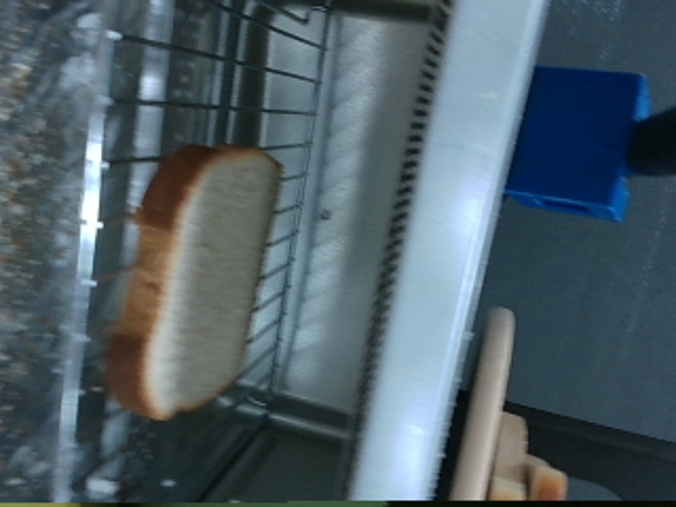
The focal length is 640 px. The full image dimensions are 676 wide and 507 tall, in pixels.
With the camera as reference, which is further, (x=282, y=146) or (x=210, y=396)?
(x=282, y=146)

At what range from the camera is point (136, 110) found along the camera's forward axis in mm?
299

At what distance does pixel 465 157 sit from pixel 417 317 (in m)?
0.048

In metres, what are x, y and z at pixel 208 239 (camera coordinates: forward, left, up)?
(0.233, 0.051, 0.004)

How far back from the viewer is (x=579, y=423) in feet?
1.207

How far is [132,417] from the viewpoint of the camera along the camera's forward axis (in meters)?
0.332

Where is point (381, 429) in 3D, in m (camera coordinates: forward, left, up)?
(0.197, -0.010, -0.055)

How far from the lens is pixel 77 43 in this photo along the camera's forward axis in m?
0.258

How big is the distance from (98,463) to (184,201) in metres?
0.187

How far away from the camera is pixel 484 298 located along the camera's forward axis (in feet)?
1.697

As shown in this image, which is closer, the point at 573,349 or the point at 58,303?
the point at 58,303

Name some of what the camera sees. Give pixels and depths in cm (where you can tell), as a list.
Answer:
- rack (212, 127)
- blue block (573, 140): 24.1 cm
- oven (400, 233)
- toast (195, 279): 23.0 cm

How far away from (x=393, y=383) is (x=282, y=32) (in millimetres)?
255

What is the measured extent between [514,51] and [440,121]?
0.027 m

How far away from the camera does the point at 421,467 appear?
0.200 metres

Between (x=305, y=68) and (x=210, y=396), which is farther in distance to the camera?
(x=305, y=68)

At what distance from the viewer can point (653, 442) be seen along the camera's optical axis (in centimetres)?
36.0

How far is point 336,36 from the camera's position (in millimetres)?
383
